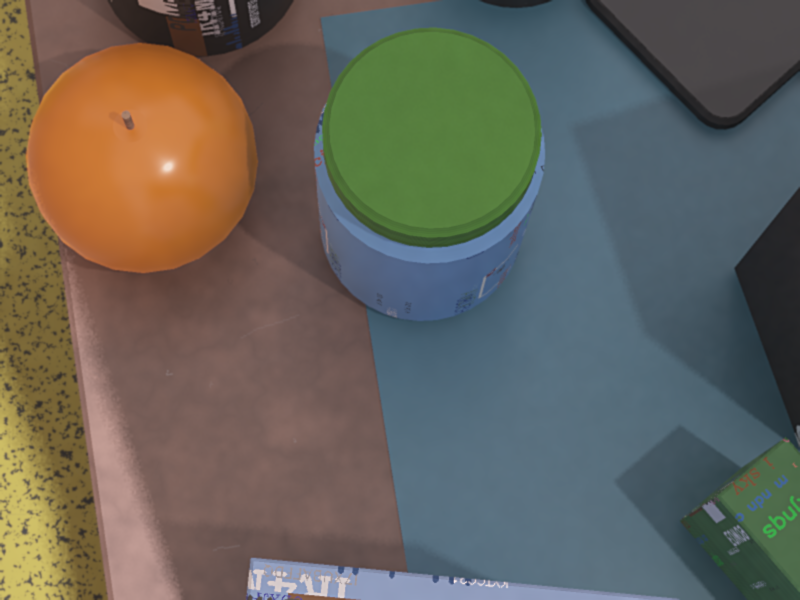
What is the distance between the camera and the spot at (305, 174)?
607 millimetres
What's the distance to the jar seen at (427, 172) from the camera position?
502 millimetres
Estimate depth: the spot at (799, 221).
520 millimetres
